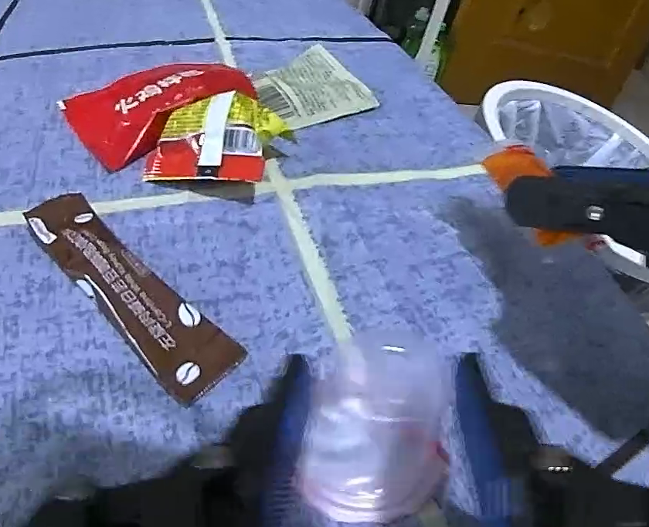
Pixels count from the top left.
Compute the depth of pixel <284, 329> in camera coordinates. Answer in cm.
About 14.9cm.

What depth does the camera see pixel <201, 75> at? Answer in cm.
About 21.6cm.

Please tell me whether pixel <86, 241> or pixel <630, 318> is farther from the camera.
Pixel <630, 318>.

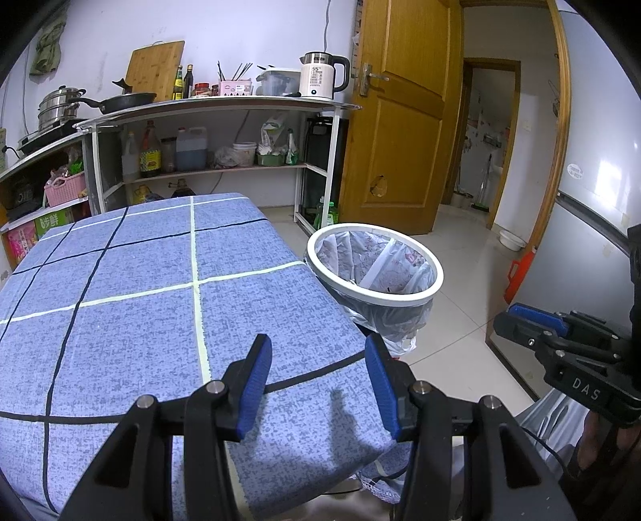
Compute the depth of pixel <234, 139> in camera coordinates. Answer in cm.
About 114.1cm.

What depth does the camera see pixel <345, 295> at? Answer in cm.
About 33.2cm.

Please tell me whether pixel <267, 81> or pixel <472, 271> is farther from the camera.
Pixel <472, 271>.

